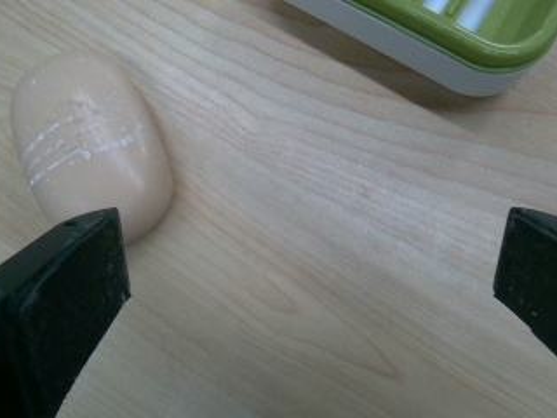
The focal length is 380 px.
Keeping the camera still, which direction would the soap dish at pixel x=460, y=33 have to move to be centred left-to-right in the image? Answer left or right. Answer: left
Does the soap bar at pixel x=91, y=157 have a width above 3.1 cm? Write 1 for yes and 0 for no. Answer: 1
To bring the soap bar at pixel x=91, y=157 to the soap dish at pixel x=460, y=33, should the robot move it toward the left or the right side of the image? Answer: right
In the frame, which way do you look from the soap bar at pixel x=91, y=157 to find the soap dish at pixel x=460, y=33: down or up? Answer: up
